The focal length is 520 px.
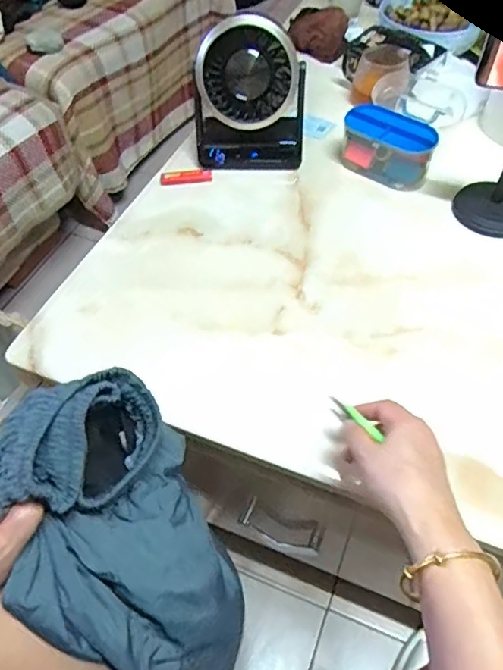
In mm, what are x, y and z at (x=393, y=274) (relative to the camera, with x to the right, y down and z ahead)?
(188, -80, 689)

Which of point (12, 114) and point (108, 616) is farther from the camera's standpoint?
point (12, 114)

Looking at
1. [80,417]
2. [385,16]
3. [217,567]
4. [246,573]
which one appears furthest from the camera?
[385,16]

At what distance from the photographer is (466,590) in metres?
0.330

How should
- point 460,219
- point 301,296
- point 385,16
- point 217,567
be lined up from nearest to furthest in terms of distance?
point 217,567
point 301,296
point 460,219
point 385,16

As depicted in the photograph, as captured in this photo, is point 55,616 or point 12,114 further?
point 12,114

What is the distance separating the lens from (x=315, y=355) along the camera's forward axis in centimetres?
61.5

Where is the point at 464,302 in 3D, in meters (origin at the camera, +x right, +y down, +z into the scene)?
(0.271, -0.041, 0.660)

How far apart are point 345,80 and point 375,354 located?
0.601 metres

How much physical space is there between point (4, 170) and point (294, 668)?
1.005 metres

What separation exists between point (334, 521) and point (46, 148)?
927mm

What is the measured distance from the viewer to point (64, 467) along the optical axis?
38.9 centimetres

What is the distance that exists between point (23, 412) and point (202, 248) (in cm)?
38.9

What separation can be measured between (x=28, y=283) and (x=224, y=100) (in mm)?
790

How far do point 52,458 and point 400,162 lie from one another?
2.092ft

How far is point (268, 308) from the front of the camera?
65.1 centimetres

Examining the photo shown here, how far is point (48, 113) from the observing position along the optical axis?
3.563 feet

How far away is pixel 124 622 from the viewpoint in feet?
1.417

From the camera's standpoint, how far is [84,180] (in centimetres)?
123.0

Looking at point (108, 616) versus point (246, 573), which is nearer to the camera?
point (108, 616)

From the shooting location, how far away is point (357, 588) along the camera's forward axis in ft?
2.778

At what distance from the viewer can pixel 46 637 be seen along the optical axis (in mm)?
394

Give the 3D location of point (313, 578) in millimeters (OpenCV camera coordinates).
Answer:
(103, 403, 865)
